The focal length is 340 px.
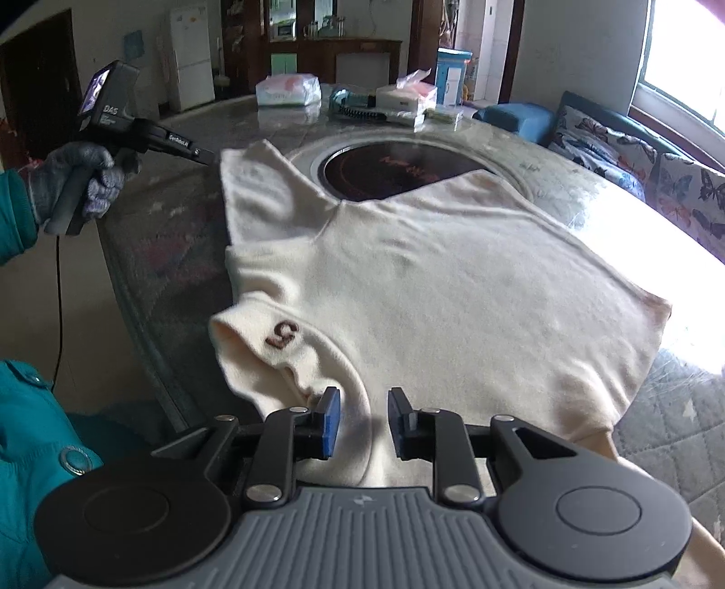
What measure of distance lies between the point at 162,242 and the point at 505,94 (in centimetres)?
220.3

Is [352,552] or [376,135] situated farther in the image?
[376,135]

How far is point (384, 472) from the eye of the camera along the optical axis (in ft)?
0.484

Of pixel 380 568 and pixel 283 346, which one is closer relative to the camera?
pixel 380 568

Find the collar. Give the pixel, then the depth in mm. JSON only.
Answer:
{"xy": [281, 349], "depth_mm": 185}

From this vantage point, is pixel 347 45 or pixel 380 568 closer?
pixel 380 568

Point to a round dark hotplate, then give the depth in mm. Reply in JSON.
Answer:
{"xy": [399, 172], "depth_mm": 377}

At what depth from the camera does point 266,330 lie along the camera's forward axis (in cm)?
19.0

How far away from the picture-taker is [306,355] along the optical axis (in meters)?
0.185

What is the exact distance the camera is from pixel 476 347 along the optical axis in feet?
0.667

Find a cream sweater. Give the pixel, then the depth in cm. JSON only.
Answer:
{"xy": [431, 281], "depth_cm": 24.2}

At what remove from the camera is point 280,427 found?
3.43 inches

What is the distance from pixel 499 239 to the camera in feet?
0.939

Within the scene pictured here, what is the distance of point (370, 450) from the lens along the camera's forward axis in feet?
0.514

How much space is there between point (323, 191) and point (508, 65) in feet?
6.836

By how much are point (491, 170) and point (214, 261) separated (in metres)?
0.366

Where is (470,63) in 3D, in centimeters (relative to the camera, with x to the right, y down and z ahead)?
(121.7, -286.6, 289.5)

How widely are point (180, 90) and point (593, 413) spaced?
420.5 centimetres

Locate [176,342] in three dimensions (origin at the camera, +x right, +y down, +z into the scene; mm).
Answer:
(-125, 19, 197)

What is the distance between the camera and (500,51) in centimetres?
286.2
